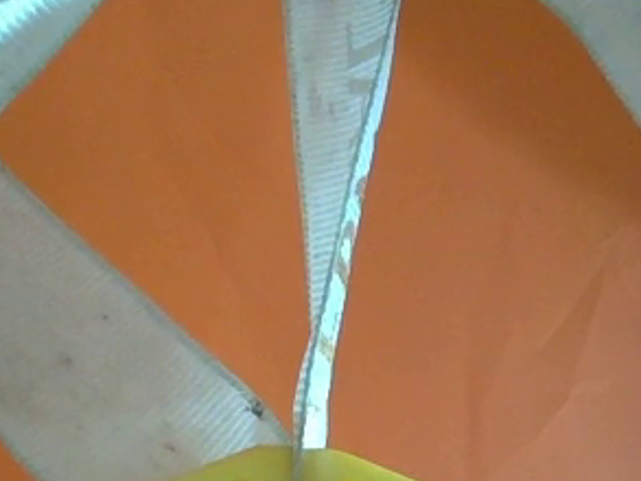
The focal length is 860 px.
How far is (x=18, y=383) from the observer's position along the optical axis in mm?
117

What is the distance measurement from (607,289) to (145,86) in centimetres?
8.3

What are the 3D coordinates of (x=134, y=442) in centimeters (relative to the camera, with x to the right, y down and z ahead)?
(-2.6, 2.8, 11.7)

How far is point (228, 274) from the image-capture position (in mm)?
135

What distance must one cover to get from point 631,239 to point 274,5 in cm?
7.1

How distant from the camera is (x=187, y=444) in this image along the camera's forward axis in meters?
0.117

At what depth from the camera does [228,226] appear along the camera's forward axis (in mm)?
135

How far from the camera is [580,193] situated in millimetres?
144

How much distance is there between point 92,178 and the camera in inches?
5.17

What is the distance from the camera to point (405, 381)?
0.463 feet

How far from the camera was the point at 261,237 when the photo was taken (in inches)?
5.32

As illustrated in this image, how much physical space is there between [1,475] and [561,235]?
0.327 ft

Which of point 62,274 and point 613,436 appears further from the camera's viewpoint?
point 613,436

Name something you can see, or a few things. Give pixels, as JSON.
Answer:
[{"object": "woven cream ribbon", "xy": [346, 103]}]

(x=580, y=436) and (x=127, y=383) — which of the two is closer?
(x=127, y=383)

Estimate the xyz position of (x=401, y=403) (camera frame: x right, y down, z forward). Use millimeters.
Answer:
(13, 27, 141)

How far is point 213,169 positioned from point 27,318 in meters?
0.036
